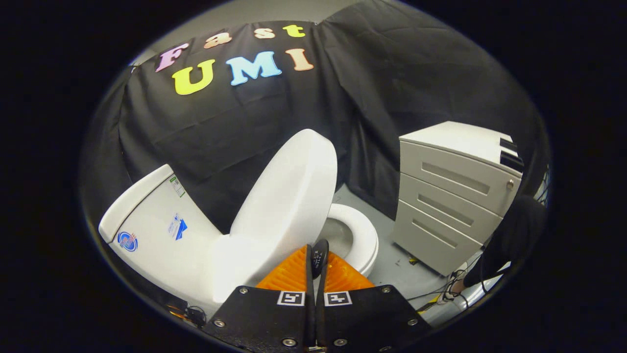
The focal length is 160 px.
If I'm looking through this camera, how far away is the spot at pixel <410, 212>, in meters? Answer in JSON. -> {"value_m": 0.445}
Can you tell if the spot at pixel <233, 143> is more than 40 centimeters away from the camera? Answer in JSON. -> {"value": true}
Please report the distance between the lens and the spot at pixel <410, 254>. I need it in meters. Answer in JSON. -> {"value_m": 0.527}
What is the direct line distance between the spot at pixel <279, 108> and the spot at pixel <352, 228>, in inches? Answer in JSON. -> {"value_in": 35.6}
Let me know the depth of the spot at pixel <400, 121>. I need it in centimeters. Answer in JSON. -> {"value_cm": 83.6}
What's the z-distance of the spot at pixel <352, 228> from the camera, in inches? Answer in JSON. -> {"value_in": 14.2}
